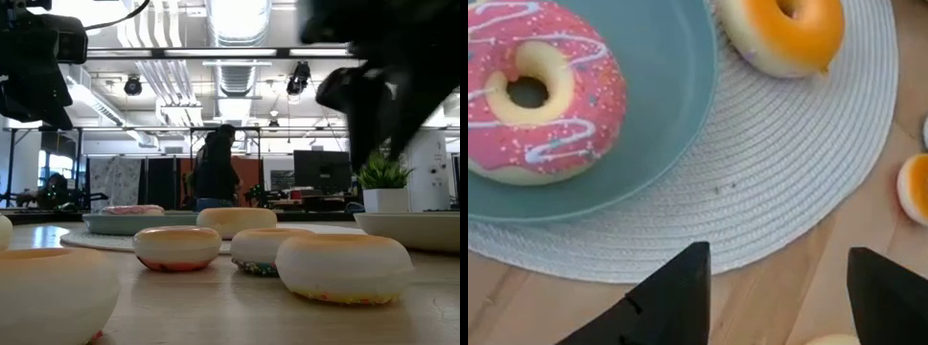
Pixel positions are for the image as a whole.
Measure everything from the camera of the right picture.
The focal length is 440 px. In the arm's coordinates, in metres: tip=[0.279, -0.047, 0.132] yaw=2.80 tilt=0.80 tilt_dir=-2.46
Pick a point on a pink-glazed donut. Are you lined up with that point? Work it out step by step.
Pink-glazed donut: at (524, 71)
Where the gripper would land, going straight down: (642, 295)
Gap right in the picture: about -0.068 m
Gap up in the picture: about 0.093 m
Picture right, in the arm's axes = (cos(yaw), sin(yaw)) = (cos(2.80), sin(2.80)) = (-0.942, 0.335)
Picture up, in the arm's axes = (-sin(yaw), cos(yaw)) = (-0.335, -0.942)
Move = gap right * picture right + gap up * picture up = -0.068 * (-0.942, 0.335) + 0.093 * (-0.335, -0.942) = (0.033, -0.110) m
Target = tip + move = (0.279, -0.047) + (0.033, -0.110) = (0.312, -0.157) m
Length of the move = sqrt(0.033^2 + (-0.110)^2) = 0.115 m
Lined up (within 0.02 m)? 0.115 >= 0.02, so no
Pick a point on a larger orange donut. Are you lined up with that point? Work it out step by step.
Larger orange donut: at (779, 7)
Where the gripper would land, going straight down: (642, 295)
Gap right in the picture: about 0.063 m
Gap up in the picture: about 0.174 m
Picture right, in the arm's axes = (cos(yaw), sin(yaw)) = (cos(2.80), sin(2.80)) = (-0.942, 0.335)
Picture up, in the arm's axes = (-sin(yaw), cos(yaw)) = (-0.335, -0.942)
Move = gap right * picture right + gap up * picture up = 0.063 * (-0.942, 0.335) + 0.174 * (-0.335, -0.942) = (-0.118, -0.143) m
Target = tip + move = (0.279, -0.047) + (-0.118, -0.143) = (0.161, -0.190) m
Length of the move = sqrt((-0.118)^2 + (-0.143)^2) = 0.185 m
Lined up (within 0.02 m)? 0.185 >= 0.02, so no
